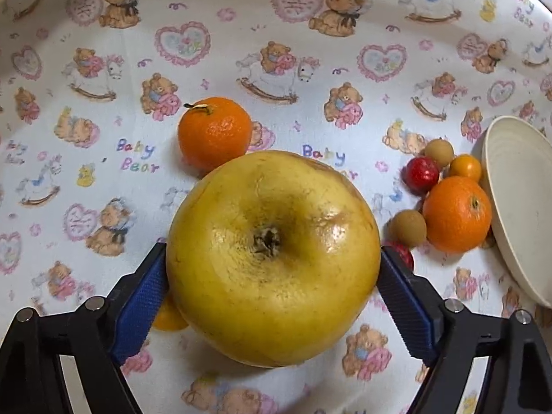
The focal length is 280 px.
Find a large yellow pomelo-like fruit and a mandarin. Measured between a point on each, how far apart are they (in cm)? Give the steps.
Large yellow pomelo-like fruit: pixel (274, 257), depth ≈ 8.1 cm
Mandarin: pixel (213, 134), depth ≈ 15.1 cm
Difference across the image ≈ 5.7 cm
Depth difference = 15.1 - 8.1 = 7.0 cm
Straight-line distance = sqrt(difference across the image^2 + depth difference^2) = sqrt(5.7^2 + 7.0^2) = 9.0 cm
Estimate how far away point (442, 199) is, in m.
0.142
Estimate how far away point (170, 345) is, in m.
0.118
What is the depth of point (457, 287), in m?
0.143
